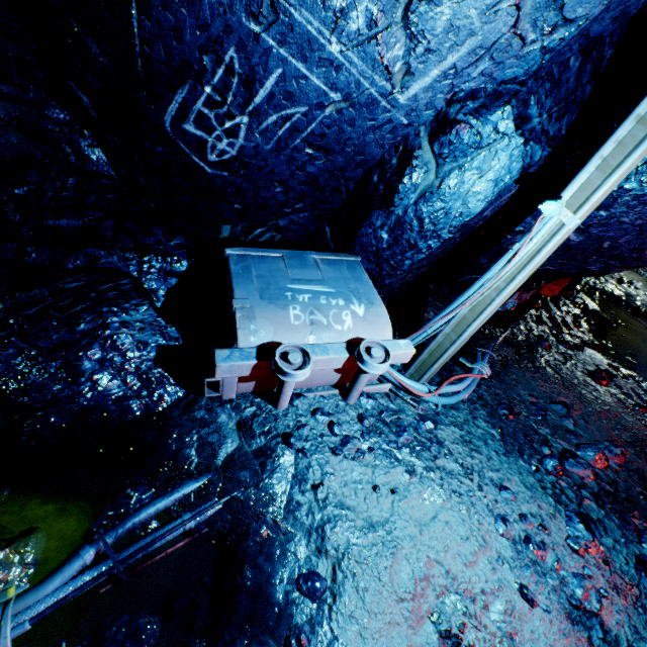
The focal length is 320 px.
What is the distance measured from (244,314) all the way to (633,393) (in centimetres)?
620

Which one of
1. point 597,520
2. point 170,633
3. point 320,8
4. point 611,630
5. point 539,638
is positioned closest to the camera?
point 170,633

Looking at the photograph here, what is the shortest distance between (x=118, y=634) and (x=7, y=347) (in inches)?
72.4

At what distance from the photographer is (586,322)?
6.93 m

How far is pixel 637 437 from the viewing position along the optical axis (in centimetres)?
404

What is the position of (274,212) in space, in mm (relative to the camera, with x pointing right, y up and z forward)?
(-513, 1158, 3383)

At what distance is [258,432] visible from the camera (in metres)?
2.42

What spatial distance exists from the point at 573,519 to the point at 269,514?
8.36ft

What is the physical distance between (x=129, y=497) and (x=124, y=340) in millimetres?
1059

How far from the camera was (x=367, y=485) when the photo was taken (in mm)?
2359

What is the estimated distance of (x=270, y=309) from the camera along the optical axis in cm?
251

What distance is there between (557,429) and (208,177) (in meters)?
4.45

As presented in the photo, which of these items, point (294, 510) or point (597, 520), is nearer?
point (294, 510)

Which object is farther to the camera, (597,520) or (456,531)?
(597,520)

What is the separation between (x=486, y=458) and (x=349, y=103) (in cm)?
310

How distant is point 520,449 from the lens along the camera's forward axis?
3.16m

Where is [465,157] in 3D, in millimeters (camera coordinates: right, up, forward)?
(1079, 1263, 2457)

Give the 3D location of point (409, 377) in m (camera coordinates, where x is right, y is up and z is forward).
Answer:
(0.92, -0.57, 3.44)

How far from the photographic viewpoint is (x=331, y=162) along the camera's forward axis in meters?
2.75

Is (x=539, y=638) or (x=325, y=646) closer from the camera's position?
(x=325, y=646)

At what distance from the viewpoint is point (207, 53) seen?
1889 millimetres

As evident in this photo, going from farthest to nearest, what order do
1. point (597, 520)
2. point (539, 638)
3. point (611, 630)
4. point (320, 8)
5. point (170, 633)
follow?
point (597, 520), point (611, 630), point (539, 638), point (320, 8), point (170, 633)

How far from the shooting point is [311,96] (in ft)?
7.13
